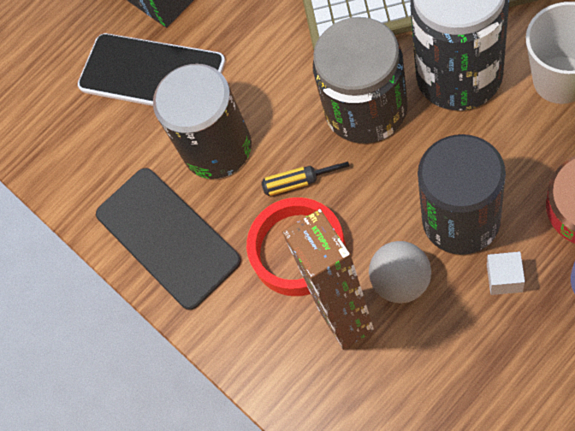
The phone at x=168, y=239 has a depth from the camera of 92.4 cm.
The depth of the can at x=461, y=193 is 78.0 cm.
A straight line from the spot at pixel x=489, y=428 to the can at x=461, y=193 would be 20.9 cm long.
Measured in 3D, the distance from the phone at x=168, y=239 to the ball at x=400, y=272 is 24.4 cm.
